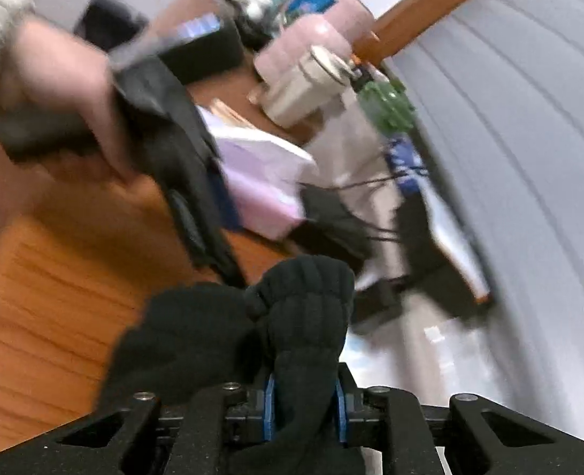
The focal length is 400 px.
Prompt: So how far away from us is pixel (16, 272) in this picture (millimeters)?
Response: 248

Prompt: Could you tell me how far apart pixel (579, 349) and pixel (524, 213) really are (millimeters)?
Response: 218

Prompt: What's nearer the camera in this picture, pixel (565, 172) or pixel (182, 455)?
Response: pixel (182, 455)

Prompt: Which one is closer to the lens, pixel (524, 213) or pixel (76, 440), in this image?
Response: pixel (76, 440)

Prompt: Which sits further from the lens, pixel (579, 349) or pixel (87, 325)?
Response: pixel (579, 349)

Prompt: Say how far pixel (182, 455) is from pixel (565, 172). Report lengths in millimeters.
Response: 601

